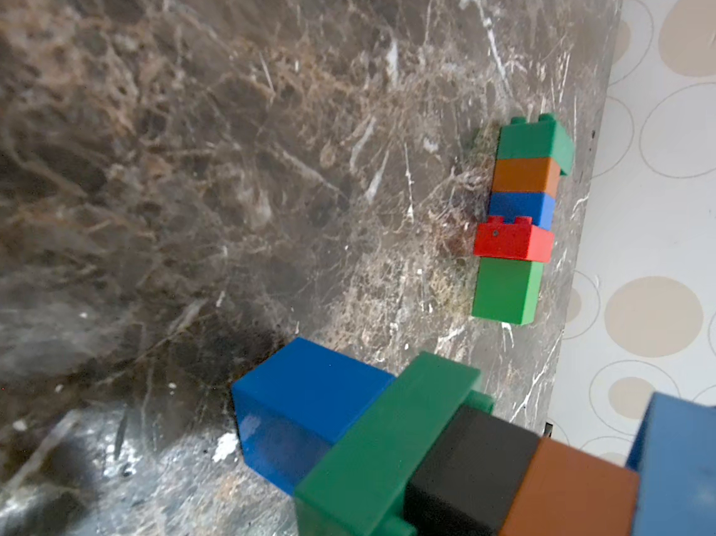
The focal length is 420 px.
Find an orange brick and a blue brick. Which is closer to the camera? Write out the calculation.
Orange brick: pixel (566, 530), depth ~ 8.1 cm
Blue brick: pixel (303, 396), depth ~ 11.9 cm
Depths: 8.1 < 11.9
Answer: orange brick
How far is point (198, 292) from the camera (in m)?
0.115
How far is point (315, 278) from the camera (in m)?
0.153
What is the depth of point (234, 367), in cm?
13.0
